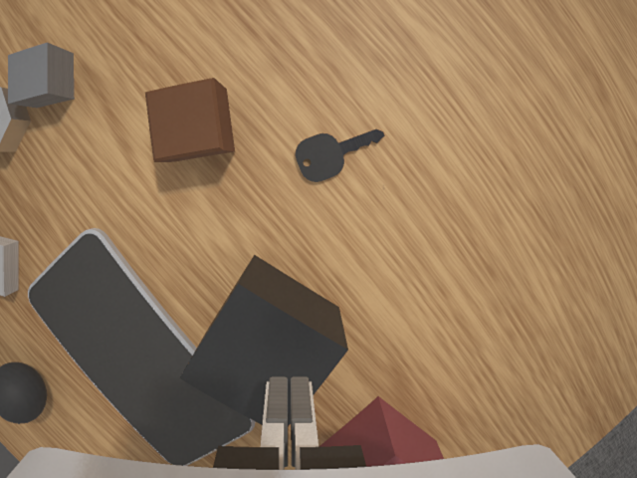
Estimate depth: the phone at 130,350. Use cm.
22.3 centimetres
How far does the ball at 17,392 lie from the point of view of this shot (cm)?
20.0 centimetres
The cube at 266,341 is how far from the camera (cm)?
17.4 centimetres
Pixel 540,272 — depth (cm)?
23.0 centimetres
